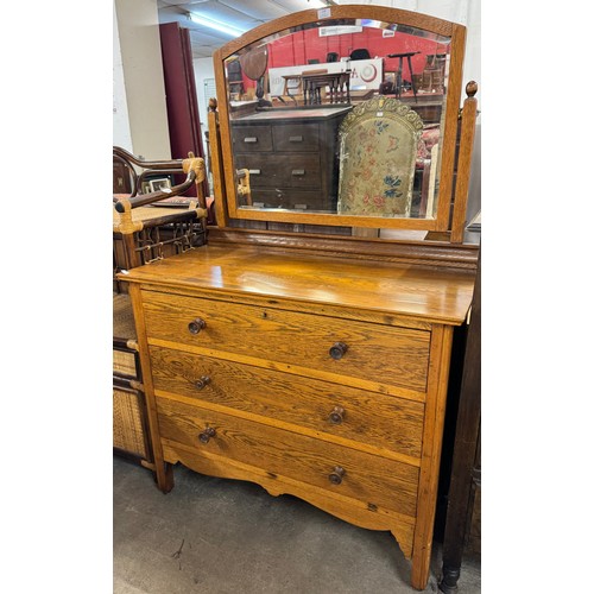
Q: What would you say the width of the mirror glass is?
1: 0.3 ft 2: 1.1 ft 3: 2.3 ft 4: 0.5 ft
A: 3
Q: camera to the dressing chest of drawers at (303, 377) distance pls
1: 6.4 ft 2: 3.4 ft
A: 1
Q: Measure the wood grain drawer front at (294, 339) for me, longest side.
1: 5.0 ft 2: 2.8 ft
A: 2
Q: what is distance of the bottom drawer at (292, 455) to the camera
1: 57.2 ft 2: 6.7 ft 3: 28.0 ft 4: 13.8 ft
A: 2
